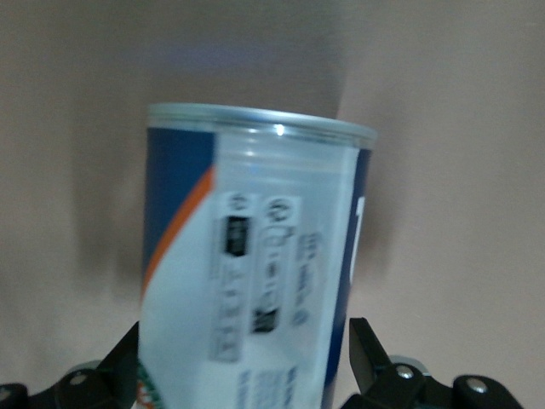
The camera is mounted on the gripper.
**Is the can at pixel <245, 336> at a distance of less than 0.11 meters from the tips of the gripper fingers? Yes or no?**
Yes.

